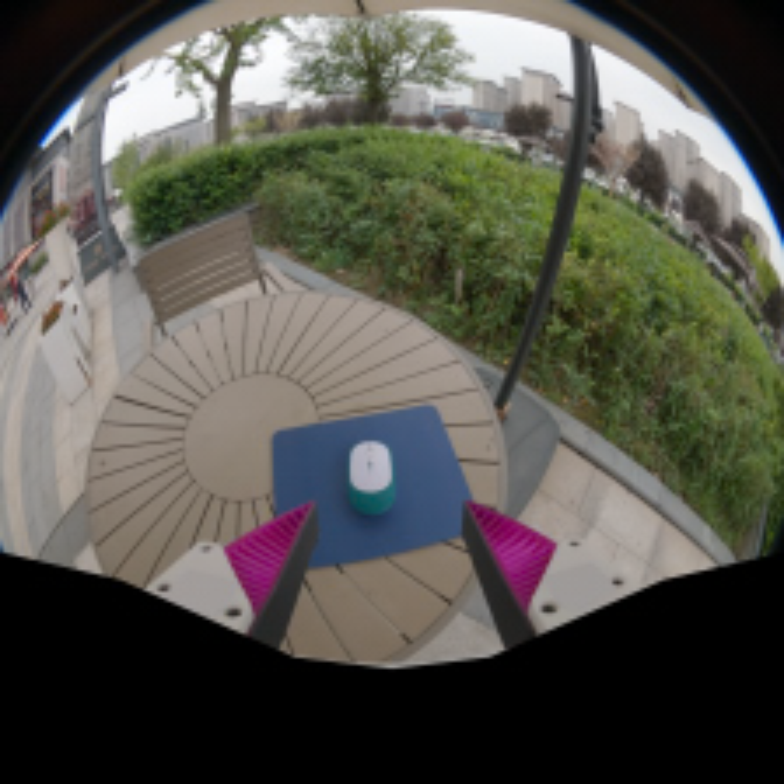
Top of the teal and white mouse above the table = 0.045 m.
